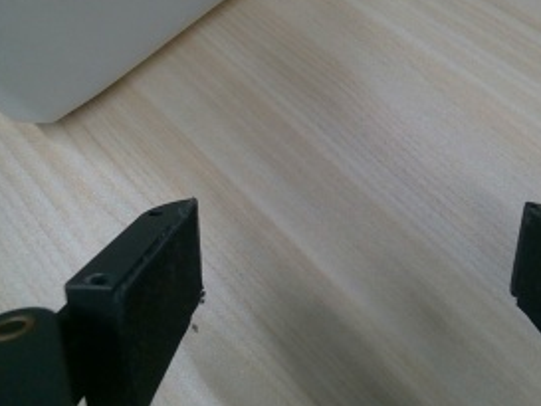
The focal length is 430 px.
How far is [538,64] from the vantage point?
0.144 m

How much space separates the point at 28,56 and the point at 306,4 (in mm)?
96

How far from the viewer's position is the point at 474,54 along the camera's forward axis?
0.485ft

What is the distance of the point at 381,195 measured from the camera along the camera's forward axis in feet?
0.450

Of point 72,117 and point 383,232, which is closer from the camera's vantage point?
point 383,232

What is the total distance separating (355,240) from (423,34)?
0.270 ft

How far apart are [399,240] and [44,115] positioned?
4.83 inches

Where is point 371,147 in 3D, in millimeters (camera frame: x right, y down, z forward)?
(34, -19, 142)

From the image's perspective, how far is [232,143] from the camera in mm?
149

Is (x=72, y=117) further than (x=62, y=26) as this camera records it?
Yes

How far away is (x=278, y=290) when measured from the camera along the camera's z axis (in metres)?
0.132

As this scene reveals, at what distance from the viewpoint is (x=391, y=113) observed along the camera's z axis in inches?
5.71

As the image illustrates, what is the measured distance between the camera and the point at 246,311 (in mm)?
132

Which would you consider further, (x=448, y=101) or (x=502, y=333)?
(x=448, y=101)

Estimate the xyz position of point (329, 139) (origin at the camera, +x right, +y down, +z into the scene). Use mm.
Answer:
(21, -22, 145)

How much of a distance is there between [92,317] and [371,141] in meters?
0.105

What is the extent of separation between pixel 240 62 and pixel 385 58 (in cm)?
5.3

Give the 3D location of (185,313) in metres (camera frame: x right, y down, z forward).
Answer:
(-0.017, 0.023, 0.091)

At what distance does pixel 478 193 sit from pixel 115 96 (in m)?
0.131

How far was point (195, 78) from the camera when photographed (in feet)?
0.521

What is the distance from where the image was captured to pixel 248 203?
0.466ft
